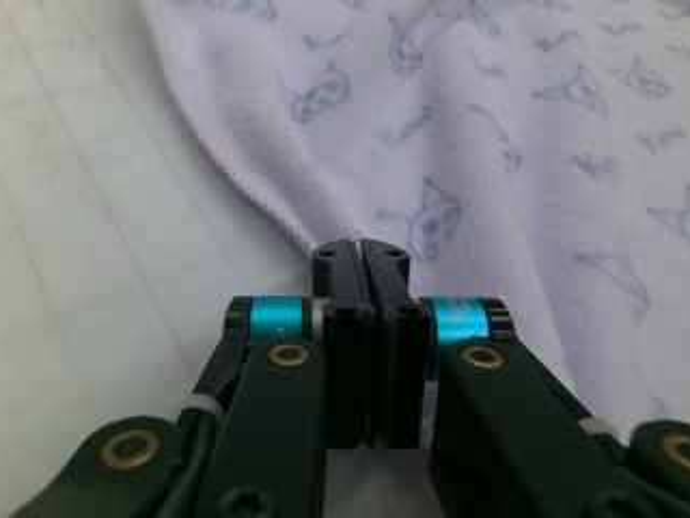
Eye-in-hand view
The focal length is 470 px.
3D distance between the stitched hem at 251,178 and pixel 609,296	99 millimetres.
3D distance between pixel 669,240 and pixel 464,288	90 millimetres.
3D distance between pixel 199,126 and pixel 663,201	160 millimetres.
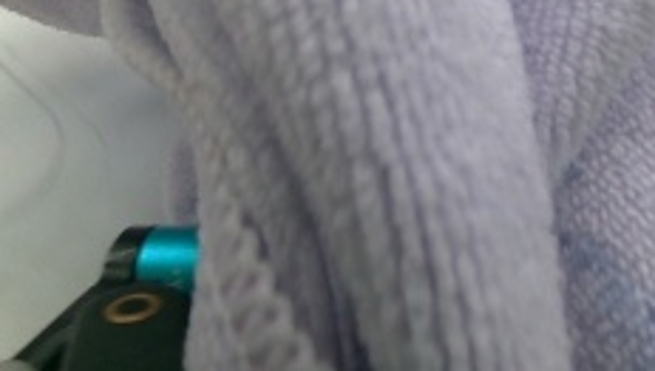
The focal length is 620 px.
3D distance between pixel 647,284 and the towel at 435,182	29 millimetres.
3D distance between pixel 24,134 and pixel 579,335	155 millimetres.
3D distance between pixel 653,1 and pixel 191,69	47 millimetres.
